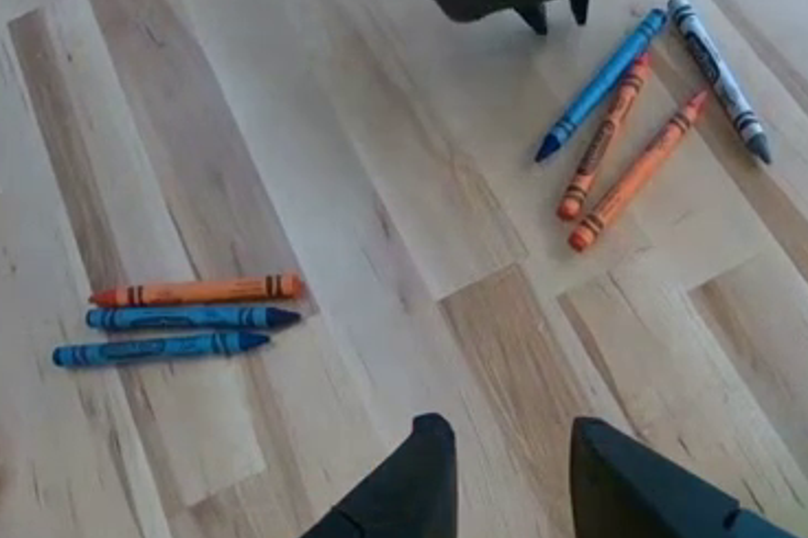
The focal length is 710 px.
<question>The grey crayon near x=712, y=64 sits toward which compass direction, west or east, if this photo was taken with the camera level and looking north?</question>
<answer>East.</answer>
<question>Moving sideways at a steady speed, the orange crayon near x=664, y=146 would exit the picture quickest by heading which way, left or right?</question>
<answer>Right.</answer>
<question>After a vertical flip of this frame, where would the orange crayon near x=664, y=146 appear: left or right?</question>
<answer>Right.</answer>
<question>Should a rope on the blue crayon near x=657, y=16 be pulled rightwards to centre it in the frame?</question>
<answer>No.</answer>
